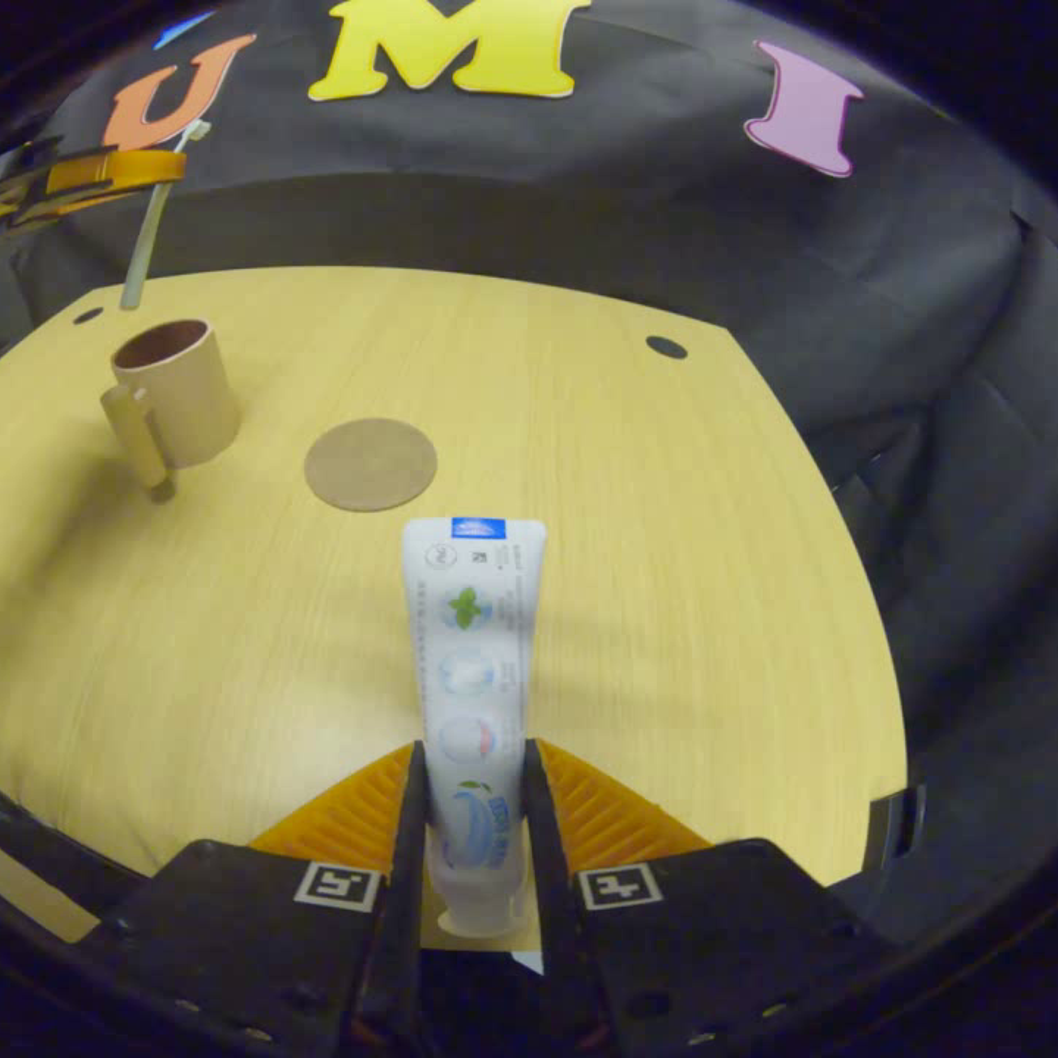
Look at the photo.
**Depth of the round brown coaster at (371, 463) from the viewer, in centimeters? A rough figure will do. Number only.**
32

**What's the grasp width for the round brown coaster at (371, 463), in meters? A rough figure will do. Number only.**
0.10

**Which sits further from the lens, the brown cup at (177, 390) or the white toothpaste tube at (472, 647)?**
brown cup

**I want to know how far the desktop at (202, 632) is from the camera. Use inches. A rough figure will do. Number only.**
9

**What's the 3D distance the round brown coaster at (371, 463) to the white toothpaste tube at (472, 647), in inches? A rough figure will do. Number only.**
9

